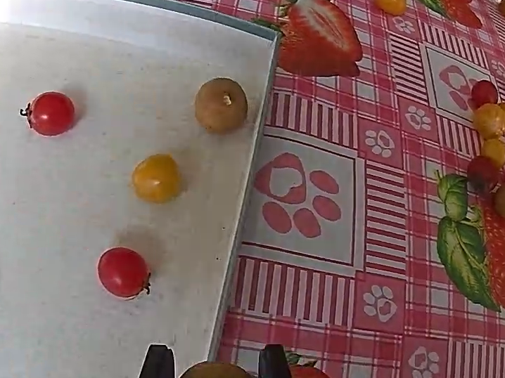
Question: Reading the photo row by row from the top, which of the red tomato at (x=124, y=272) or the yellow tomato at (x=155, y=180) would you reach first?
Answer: The yellow tomato

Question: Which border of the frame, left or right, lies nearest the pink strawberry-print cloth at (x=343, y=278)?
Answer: Right

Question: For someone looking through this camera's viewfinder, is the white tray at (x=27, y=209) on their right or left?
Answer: Left

